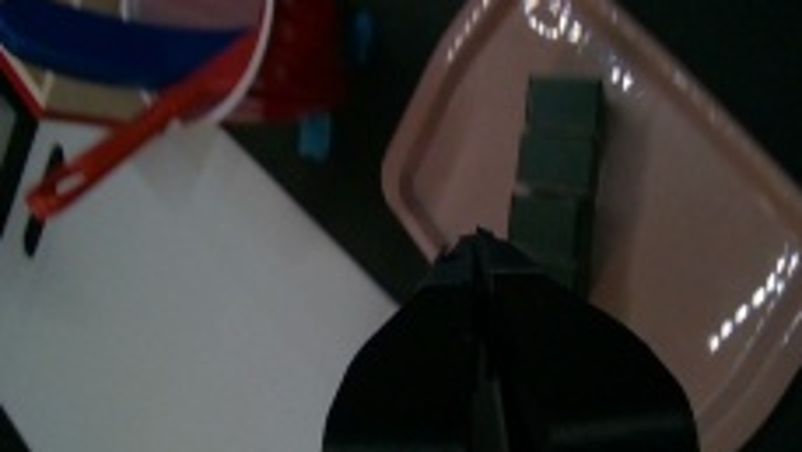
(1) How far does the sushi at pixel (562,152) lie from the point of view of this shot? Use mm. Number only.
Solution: 256
